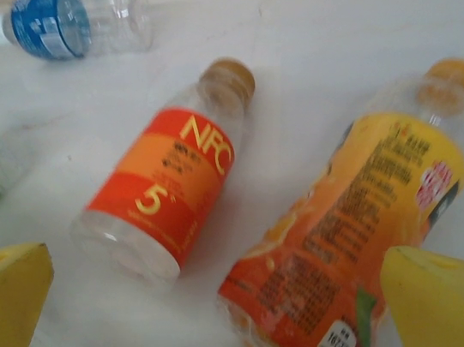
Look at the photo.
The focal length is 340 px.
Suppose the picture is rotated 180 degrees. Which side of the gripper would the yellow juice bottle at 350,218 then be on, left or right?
left

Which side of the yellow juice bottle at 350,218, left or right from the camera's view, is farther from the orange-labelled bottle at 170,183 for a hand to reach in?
right

